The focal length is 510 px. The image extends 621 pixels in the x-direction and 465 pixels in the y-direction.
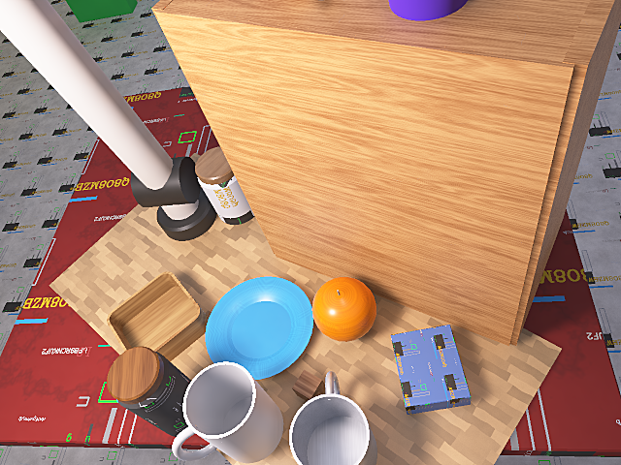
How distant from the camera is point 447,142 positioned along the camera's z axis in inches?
15.60

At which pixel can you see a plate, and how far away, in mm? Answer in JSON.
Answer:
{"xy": [260, 325], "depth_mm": 700}

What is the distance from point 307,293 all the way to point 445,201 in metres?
0.31

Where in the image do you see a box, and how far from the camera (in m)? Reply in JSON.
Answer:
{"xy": [430, 370], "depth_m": 0.589}

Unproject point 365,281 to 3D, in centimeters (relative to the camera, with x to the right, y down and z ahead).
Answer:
(7.3, 6.6, 67.7)

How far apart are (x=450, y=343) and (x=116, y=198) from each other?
649mm

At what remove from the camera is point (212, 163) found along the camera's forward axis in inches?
29.62

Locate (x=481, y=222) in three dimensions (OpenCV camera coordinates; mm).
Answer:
(153, -9, 453)

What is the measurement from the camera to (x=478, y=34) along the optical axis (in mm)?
334

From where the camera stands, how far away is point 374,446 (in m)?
0.55

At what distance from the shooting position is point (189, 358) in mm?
699

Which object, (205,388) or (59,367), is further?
(59,367)

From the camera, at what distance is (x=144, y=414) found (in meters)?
0.56

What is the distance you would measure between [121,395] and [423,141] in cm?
39.9

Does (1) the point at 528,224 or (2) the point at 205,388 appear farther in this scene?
(2) the point at 205,388

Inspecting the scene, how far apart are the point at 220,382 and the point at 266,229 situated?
21.9 cm

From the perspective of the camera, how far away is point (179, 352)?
2.306ft

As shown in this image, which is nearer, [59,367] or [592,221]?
[59,367]

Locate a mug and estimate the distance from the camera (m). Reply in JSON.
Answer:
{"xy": [332, 430], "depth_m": 0.597}

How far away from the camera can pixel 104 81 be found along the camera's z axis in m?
0.59

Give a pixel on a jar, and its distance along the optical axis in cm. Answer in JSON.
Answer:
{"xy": [222, 187], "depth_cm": 74.6}
